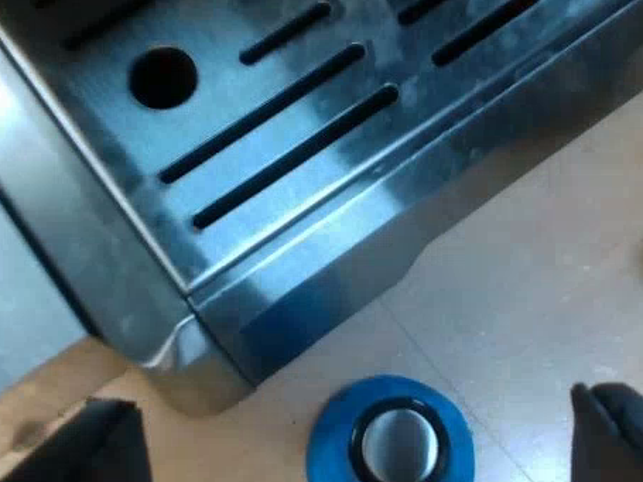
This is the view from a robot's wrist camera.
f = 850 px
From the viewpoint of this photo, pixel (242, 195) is 23 centimeters away.
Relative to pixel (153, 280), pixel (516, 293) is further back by 5 centimeters.
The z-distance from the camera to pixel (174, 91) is 24 centimeters.
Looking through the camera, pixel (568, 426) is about 27 centimeters away.
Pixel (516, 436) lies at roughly 27 centimeters from the camera.
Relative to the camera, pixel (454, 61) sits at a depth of 24 centimeters.
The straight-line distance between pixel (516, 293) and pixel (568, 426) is 4 centimeters.
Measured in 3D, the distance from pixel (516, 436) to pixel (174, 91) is 15 centimeters.
